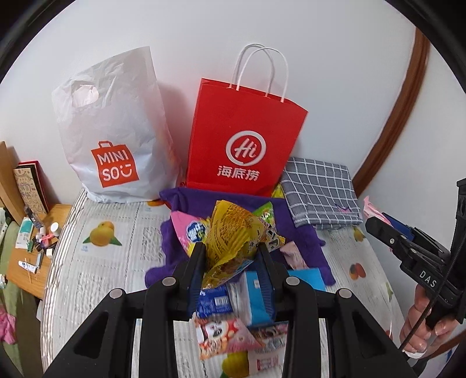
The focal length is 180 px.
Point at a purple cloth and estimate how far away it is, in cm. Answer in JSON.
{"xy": [196, 202], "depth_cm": 40.8}
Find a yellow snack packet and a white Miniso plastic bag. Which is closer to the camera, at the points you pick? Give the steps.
Yellow snack packet: at (235, 234), depth: about 10.5 cm
White Miniso plastic bag: at (117, 142), depth: about 25.2 cm
Compare the depths: 10.5 < 25.2
Closer: yellow snack packet
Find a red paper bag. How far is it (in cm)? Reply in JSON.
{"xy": [245, 133], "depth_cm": 33.1}
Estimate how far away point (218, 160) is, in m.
0.369
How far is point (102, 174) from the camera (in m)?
0.292
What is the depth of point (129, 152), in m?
0.278
